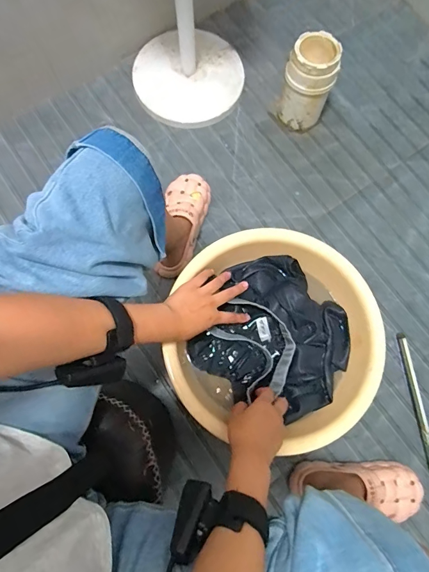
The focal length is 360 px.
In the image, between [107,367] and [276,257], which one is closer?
[107,367]

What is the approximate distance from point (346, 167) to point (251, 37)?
1.565 ft

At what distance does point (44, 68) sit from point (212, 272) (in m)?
0.795

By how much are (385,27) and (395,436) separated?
1.058 meters

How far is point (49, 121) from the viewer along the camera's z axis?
0.902 m

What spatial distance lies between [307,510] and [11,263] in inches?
15.08

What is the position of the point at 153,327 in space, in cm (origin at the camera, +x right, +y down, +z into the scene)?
(-7.0, 4.8, 41.3)

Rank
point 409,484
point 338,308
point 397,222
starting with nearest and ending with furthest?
point 338,308 < point 409,484 < point 397,222

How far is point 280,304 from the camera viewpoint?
571 millimetres

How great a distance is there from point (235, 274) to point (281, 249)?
8.3 centimetres

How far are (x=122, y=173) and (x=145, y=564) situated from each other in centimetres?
39.2

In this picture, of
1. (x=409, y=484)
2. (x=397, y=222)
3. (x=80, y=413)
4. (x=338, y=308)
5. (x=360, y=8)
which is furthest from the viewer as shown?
(x=360, y=8)

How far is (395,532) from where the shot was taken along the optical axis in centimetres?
34.8

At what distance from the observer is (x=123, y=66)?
3.013ft

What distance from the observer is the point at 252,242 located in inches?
20.96

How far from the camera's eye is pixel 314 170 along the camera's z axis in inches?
34.97

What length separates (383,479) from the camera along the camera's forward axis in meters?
0.648

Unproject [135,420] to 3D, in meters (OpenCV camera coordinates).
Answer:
(-0.109, 0.186, 0.494)

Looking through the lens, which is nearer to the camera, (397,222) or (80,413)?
(80,413)

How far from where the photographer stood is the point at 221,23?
0.998m

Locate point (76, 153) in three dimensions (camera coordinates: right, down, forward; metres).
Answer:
(-0.149, -0.142, 0.386)

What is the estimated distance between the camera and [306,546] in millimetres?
321
